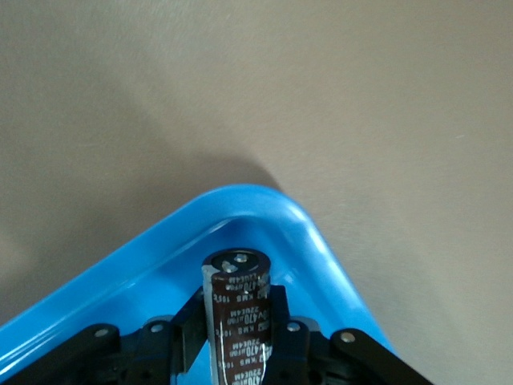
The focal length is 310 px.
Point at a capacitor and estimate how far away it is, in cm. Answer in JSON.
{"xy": [238, 314], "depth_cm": 12.6}
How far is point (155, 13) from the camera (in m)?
0.138
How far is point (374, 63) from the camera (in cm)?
15.2
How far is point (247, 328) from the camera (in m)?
0.128
